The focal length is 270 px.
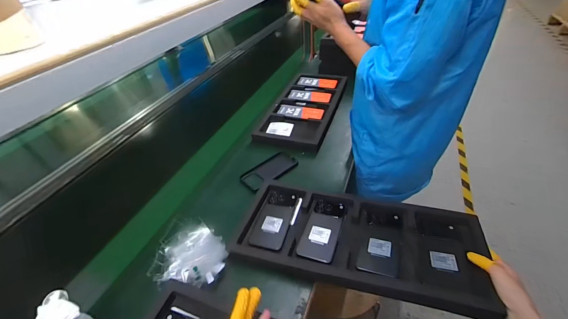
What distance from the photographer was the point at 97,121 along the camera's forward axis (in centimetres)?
191.5

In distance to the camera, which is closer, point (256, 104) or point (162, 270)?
point (162, 270)

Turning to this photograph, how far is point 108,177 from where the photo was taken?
128.0 centimetres

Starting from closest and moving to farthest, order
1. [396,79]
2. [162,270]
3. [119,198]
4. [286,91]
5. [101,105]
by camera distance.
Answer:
[396,79]
[162,270]
[286,91]
[119,198]
[101,105]

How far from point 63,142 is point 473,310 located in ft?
7.500

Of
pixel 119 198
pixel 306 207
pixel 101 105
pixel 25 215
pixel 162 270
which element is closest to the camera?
pixel 162 270

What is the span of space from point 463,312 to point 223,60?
58.66 inches

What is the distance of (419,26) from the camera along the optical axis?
455 mm

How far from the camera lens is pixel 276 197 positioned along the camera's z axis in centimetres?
67.1

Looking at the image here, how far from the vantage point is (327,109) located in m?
0.963

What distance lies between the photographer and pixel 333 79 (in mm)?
1147

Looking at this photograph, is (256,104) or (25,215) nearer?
(25,215)

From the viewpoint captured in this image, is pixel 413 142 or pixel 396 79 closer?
pixel 396 79

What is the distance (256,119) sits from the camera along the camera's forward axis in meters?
1.012

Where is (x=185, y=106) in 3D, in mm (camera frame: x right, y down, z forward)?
(-515, -281, 1431)

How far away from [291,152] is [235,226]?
1.036 feet

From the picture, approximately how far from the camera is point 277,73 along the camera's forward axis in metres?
1.398

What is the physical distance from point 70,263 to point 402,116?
1.375 meters

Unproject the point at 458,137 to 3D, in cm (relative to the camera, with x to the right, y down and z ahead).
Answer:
(126.7, -16.3, 197.7)

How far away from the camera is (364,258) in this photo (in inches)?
20.54

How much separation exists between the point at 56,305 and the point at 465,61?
0.817 m

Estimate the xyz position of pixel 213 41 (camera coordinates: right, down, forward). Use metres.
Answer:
(-0.682, -1.134, 2.621)

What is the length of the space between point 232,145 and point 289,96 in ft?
0.994
